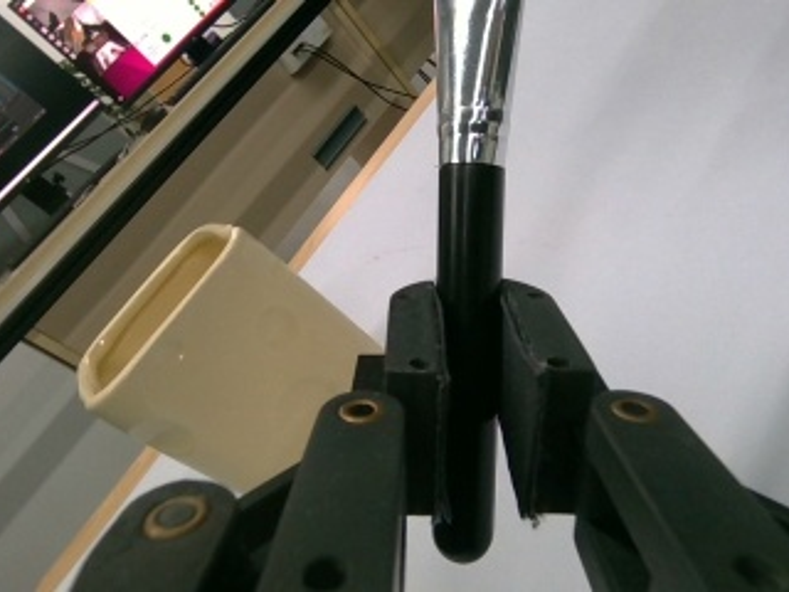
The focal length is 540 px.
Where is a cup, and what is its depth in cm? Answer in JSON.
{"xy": [213, 358], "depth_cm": 18.6}
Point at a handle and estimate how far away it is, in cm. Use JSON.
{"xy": [469, 233], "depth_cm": 9.1}
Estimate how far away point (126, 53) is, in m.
1.589
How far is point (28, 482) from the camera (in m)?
1.220
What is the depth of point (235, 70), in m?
1.122
